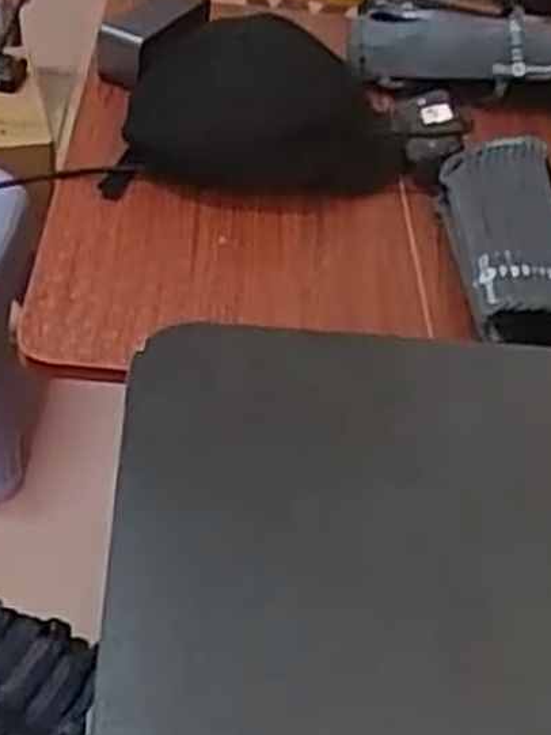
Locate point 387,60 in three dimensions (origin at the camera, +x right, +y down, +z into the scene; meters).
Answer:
(0.109, -0.298, 1.017)

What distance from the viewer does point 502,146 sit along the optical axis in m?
0.841

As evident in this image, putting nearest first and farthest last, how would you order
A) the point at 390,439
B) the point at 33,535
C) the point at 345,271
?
the point at 390,439, the point at 345,271, the point at 33,535

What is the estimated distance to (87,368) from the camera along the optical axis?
0.711 m

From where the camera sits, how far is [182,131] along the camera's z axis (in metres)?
0.874

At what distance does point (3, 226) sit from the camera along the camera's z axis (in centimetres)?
111.3

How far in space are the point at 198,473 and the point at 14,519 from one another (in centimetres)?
97.8

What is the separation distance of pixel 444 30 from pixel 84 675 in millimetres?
740

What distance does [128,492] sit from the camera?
407mm

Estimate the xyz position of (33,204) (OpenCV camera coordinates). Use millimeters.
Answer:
(-299, -201, 1293)

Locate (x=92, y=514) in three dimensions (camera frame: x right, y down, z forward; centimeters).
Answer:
(-22.2, 17.7, 131.1)

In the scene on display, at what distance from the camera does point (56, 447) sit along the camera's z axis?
132.8 cm

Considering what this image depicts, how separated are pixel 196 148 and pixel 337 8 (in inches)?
19.32

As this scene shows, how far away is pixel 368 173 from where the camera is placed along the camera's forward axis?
0.892 meters

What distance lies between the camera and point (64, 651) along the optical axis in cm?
110.5

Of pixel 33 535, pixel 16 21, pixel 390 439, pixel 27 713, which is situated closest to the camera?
pixel 390 439

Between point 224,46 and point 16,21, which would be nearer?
point 224,46

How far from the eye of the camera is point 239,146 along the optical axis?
0.875 metres

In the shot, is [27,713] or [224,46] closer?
[224,46]

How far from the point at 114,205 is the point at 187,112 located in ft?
0.342

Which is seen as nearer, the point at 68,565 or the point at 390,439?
the point at 390,439

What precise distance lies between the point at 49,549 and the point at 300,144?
665 millimetres

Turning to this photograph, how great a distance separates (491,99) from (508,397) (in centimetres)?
66.6
